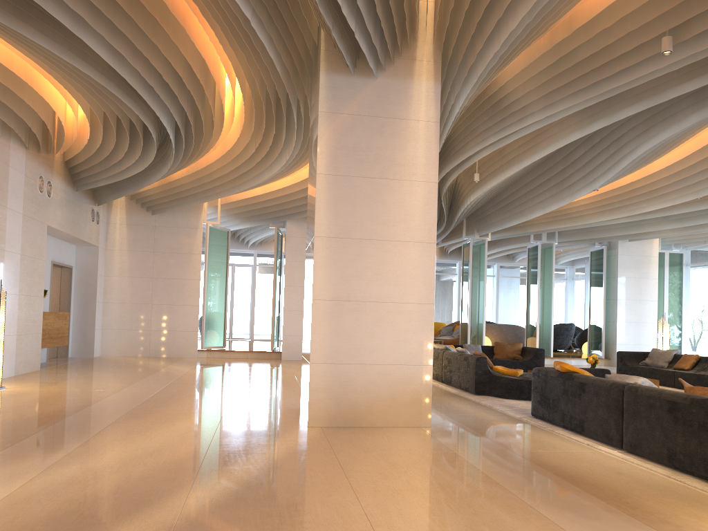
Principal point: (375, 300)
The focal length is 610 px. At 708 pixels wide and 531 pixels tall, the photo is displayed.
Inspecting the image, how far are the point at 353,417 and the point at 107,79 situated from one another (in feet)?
14.7

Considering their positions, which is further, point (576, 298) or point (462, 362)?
point (576, 298)

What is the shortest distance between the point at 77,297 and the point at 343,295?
10590 millimetres

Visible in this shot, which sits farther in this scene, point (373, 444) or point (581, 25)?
point (581, 25)

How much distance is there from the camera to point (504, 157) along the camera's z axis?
389 inches

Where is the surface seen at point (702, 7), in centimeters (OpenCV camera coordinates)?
(267, -239, 500)

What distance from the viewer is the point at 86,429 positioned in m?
5.52

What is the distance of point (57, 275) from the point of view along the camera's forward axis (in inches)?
542

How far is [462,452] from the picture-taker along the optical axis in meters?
5.05

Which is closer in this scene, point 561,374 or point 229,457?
point 229,457

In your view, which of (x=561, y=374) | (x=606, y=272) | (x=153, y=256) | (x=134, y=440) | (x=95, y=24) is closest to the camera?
(x=134, y=440)

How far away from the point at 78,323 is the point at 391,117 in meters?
11.0

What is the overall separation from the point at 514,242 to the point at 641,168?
8.24 metres

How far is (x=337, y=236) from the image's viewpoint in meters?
6.10

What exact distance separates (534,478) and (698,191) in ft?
29.7

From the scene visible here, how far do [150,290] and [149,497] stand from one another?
41.0 feet

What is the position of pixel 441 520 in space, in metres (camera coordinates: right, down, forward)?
(0.35, 1.18, 3.29)

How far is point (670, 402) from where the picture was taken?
4637 mm

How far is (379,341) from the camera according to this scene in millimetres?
6147

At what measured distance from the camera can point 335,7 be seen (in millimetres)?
5181

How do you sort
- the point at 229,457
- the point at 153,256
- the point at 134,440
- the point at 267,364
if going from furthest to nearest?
the point at 153,256 → the point at 267,364 → the point at 134,440 → the point at 229,457

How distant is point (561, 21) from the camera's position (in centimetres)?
613

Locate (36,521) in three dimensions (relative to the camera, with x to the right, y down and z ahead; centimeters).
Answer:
(-170, 111, 308)
